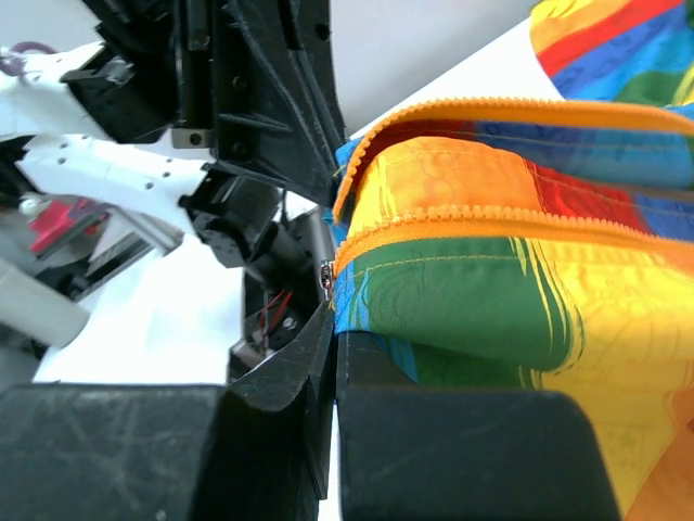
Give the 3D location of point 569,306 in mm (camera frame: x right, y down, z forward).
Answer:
(58, 13, 114)

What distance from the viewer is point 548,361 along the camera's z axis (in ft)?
0.379

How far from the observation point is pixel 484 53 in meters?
0.611

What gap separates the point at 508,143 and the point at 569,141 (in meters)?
0.023

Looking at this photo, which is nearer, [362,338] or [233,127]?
[362,338]

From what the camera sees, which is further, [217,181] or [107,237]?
[107,237]

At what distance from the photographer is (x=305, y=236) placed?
539mm

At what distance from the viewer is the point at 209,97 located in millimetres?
206

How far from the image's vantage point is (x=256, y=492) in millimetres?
45

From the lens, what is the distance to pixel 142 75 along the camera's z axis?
0.914ft

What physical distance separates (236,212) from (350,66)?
35.6cm

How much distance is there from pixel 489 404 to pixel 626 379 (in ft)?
0.355

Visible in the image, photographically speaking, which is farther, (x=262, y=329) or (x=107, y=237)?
(x=107, y=237)

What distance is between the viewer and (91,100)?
299mm

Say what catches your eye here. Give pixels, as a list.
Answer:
- small metal fitting [325,280]

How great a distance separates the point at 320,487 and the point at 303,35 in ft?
0.581

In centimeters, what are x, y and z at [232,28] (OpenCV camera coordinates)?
(-5.5, -10.2, 18.9)

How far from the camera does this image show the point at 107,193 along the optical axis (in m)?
0.433
